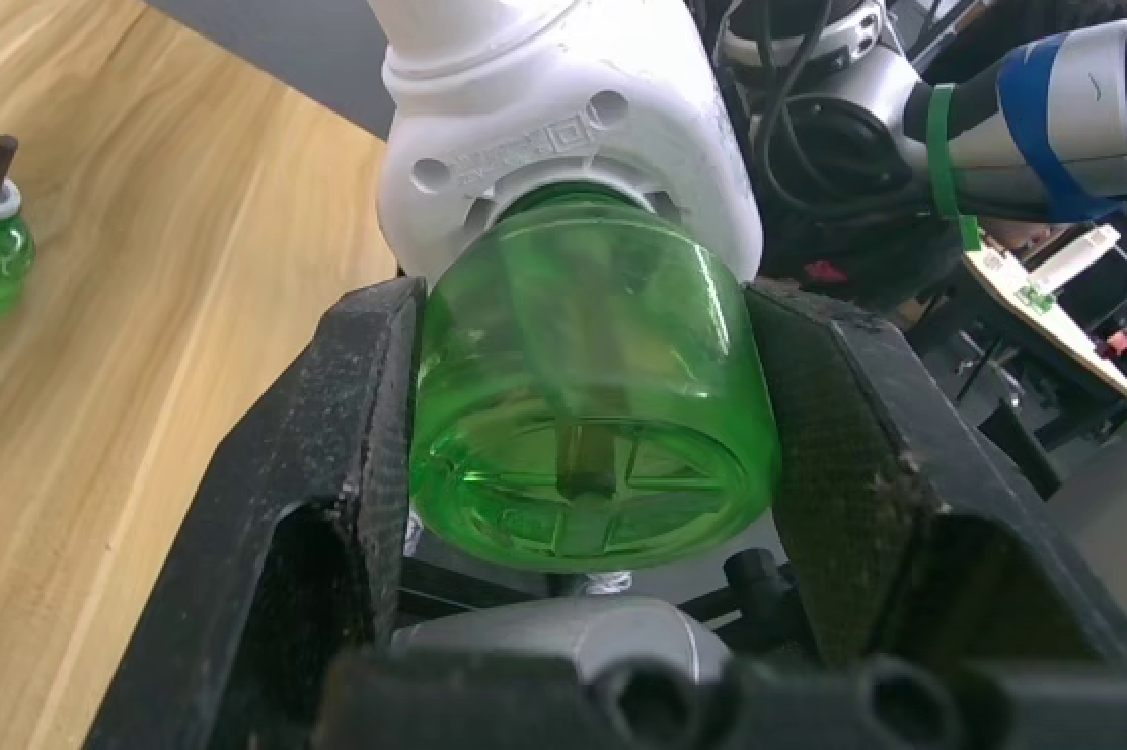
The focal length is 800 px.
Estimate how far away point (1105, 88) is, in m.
0.291
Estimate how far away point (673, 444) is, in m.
0.082
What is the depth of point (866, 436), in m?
0.068
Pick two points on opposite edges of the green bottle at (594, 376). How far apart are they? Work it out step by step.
True span: about 4.6 cm
Edge pixels: (594, 201), (594, 570)
Apparent span = 570 - 201 = 369 px
